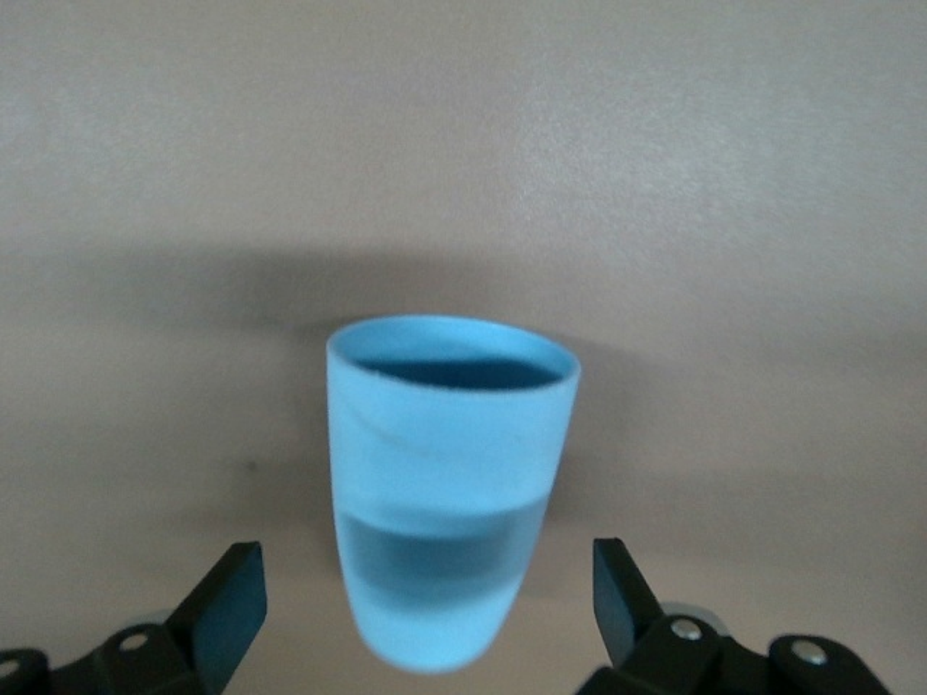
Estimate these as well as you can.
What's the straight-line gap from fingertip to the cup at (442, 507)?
The gap is 0.014 meters.
